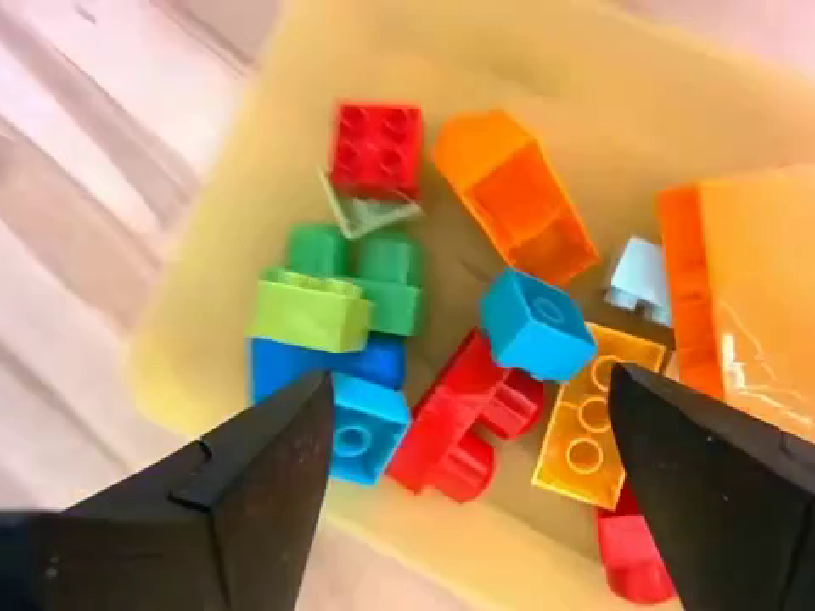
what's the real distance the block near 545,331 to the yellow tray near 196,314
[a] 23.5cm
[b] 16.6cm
[b]
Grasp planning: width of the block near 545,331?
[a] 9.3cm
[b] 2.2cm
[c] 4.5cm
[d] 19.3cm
[c]
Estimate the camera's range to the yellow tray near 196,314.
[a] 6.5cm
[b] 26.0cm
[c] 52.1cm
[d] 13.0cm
[b]
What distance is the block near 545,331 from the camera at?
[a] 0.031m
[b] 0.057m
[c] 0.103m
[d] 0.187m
[d]
